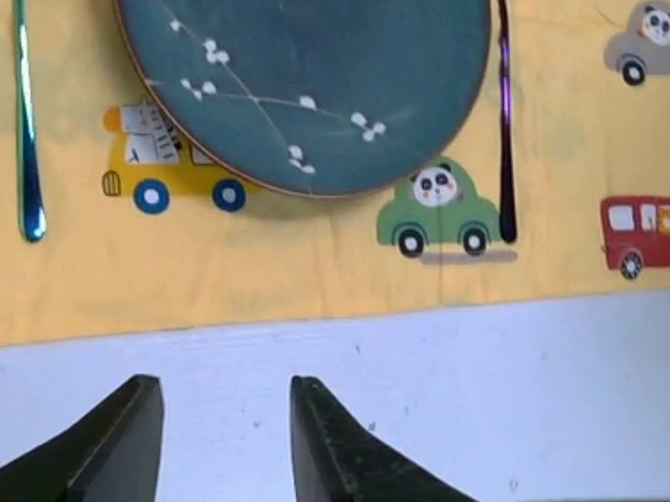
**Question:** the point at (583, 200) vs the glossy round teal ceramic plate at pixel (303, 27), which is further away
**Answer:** The point at (583, 200), by depth.

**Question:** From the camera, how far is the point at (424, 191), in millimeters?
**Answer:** It's 425 millimeters away.

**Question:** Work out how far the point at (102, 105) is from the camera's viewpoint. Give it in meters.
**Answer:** I'd estimate 0.346 meters.

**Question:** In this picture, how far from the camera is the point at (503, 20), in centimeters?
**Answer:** Estimated at 45.9 centimeters.

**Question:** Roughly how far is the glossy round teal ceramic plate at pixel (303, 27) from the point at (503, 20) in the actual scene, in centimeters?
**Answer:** Roughly 13.9 centimeters.

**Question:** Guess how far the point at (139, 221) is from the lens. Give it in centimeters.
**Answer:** Estimated at 35.0 centimeters.

